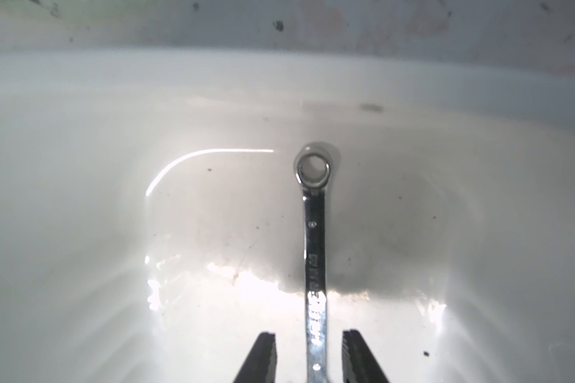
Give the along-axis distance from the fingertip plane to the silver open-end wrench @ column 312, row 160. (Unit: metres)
The forward offset of the silver open-end wrench @ column 312, row 160 from the gripper's fingertips along the approach axis is 0.034 m.
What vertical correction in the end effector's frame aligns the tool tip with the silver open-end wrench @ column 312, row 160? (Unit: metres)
The up/down move of the end effector in its own frame that lines it up with the silver open-end wrench @ column 312, row 160 is 0.052 m up.
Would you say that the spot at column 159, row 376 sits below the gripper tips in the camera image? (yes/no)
Yes.
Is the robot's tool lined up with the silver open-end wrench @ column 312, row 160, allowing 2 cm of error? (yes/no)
no
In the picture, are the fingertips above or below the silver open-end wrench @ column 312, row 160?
The fingertips appear below the silver open-end wrench @ column 312, row 160 in the picture.
